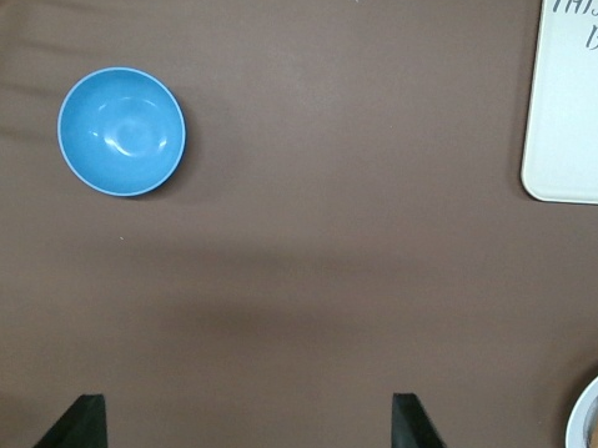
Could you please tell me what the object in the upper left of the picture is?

A blue bowl

Work out how far the spot at pixel (124, 276) is from the camera's viewpoint. Answer in inches.

22.7 inches

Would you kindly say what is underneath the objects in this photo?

A plain brown surface

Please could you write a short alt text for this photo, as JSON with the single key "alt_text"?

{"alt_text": "Overhead view of a blue bowl on a brown surface, with parts of two white items at the right edge and two dark gripper fingers at the bottom."}

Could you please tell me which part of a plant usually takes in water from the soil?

The roots

